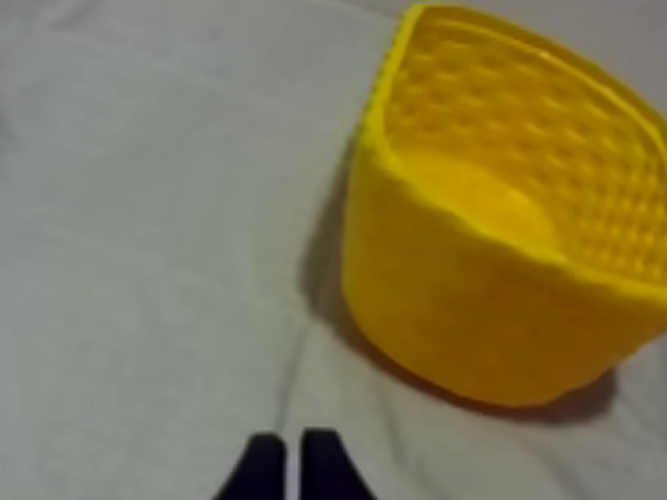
Q: How far into the scene is the spot at x=542, y=171, counting from the camera? I need it in mm. Roughly is fine.
A: roughly 469 millimeters
Q: Say whether the spot at x=506, y=427 sits closer to the lens than the spot at x=508, y=209 does. (Y/N)
A: Y
Q: Determine whether the spot at x=328, y=86 or the spot at x=150, y=99 is closer to the camera.
A: the spot at x=150, y=99
Q: The spot at x=150, y=99 to the spot at x=542, y=171, how far? I need it in mm. Roughly is fine.
A: roughly 253 millimeters
Q: Please compute the straight-line distance between the spot at x=232, y=250 and the spot at x=508, y=209. I need it in mm. Roughly is fine.
A: roughly 194 millimeters
Q: If I'm looking through this camera, how far away is the spot at x=406, y=97? I need it in mm. Roughly is fine.
A: roughly 443 millimeters
Q: Checking: how far is the spot at x=232, y=250 from my camera right now? I need it in mm. Roughly is fine.
A: roughly 367 millimeters
